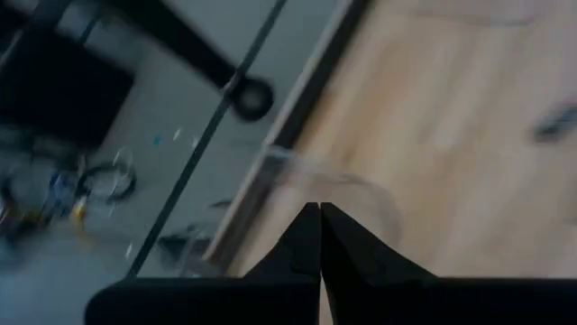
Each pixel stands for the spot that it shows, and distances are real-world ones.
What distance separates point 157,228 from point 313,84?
1.59 metres

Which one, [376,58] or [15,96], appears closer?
[376,58]

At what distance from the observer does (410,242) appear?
0.27m

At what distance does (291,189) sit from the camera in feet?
1.09

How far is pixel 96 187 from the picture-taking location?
6.529 ft

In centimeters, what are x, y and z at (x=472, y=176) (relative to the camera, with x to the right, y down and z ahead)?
(16.1, 1.0, 25.6)

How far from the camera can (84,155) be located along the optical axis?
2.19m

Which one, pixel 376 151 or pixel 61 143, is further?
pixel 61 143

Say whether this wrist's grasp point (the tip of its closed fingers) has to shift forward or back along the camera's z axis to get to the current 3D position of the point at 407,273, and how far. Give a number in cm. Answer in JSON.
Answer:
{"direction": "back", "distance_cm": 5.2}

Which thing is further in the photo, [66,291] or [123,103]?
[123,103]

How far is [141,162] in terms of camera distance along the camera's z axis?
187.3cm

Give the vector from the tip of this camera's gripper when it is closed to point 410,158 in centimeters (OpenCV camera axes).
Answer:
(10.7, -2.6, 17.4)

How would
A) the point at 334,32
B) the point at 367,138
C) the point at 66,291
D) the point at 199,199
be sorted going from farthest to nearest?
the point at 66,291
the point at 199,199
the point at 334,32
the point at 367,138

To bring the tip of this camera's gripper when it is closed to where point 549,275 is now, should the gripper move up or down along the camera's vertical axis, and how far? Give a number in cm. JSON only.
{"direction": "down", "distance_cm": 6.4}

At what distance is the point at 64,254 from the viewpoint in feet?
6.42

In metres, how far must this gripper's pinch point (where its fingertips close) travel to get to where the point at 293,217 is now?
0.21

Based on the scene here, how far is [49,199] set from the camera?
87.91 inches

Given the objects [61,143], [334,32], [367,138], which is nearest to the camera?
[367,138]

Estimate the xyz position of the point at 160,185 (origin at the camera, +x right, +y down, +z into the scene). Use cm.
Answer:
(-77.1, 12.1, 173.3)

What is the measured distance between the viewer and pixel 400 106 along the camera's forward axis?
0.30m

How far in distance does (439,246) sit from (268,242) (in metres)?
0.17

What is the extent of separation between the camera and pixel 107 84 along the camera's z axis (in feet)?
6.47

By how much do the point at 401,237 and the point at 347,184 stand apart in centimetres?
7.3

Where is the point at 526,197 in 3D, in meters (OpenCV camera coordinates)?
(0.193, 0.026, 0.235)

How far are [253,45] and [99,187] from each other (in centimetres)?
140.0

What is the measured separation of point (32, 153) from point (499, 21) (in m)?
2.68

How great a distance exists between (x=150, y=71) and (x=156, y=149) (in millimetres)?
639
